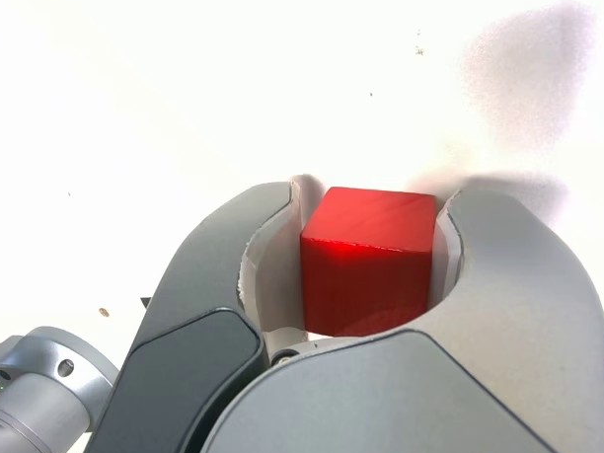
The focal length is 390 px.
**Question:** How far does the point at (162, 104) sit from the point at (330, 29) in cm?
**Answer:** ~7.8 centimeters

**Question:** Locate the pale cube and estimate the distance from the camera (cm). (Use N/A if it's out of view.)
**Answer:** N/A

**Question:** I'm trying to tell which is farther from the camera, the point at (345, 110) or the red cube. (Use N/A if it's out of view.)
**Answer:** The point at (345, 110) is further away.

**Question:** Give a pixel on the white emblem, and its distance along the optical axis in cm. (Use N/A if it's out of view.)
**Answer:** N/A

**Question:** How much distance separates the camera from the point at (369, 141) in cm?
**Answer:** Roughly 14.0 centimeters from the viewpoint.

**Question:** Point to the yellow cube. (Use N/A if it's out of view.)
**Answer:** N/A

